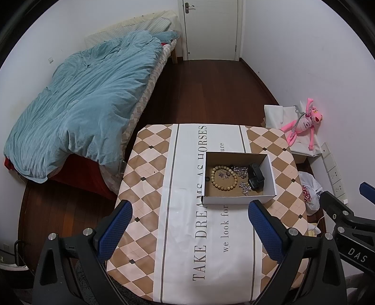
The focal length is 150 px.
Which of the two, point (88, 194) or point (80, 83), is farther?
point (88, 194)

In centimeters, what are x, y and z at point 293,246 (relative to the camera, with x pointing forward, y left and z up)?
(4.7, -5.4, -4.6)

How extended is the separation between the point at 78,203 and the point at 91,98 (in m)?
0.81

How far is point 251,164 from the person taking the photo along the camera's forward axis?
356 mm

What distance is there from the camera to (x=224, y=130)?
1.645 feet

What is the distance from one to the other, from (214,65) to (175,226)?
2.21m

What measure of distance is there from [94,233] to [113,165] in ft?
1.40

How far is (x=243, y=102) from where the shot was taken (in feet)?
4.32

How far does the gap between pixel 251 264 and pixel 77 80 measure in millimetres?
1489

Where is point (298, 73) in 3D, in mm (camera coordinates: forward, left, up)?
(746, -842, 622)

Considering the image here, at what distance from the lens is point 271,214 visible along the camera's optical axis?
0.32 m

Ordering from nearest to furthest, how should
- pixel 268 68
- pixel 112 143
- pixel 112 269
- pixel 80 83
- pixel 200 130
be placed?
pixel 112 269, pixel 112 143, pixel 200 130, pixel 80 83, pixel 268 68

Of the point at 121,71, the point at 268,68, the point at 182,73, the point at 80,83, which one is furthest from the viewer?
the point at 182,73

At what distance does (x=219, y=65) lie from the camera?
6.159 feet

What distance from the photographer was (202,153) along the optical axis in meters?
0.45

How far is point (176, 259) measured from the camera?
27.9 centimetres

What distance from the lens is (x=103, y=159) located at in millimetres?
410

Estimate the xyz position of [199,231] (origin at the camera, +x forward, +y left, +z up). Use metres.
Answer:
(0.320, -0.030, -0.192)

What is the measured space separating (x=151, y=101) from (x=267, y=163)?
1334 mm

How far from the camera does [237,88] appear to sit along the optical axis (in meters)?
1.48

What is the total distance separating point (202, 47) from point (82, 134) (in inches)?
89.50

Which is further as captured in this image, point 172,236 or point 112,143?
point 112,143

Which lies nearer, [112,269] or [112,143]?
[112,269]
